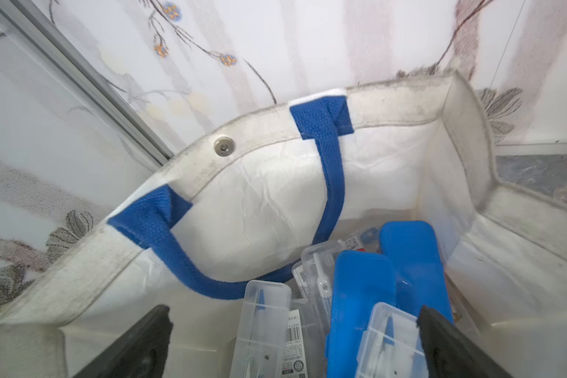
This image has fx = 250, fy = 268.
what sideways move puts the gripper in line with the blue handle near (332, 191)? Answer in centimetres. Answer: Right: 3.5 cm
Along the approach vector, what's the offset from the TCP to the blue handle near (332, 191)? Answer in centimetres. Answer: 13.0 cm
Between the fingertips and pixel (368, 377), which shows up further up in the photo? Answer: The fingertips
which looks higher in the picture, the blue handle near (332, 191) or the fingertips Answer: The blue handle near (332, 191)
